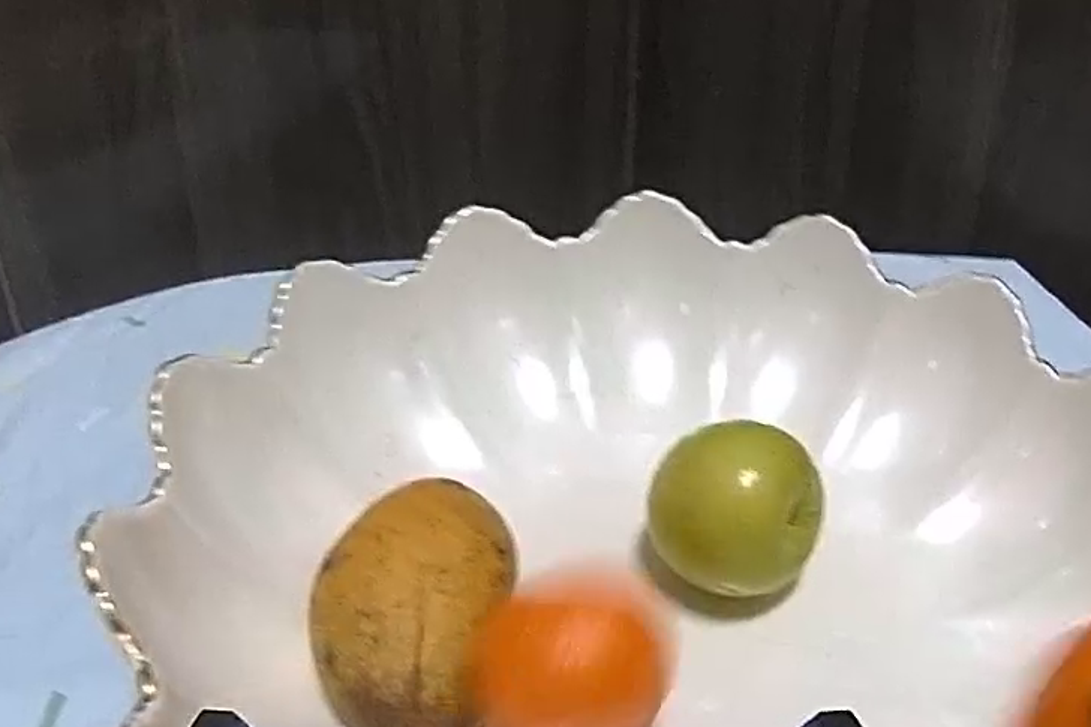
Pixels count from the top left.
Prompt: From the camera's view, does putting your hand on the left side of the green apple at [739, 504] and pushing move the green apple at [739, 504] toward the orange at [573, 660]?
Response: no

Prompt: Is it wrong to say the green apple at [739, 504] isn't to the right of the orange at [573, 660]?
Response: yes

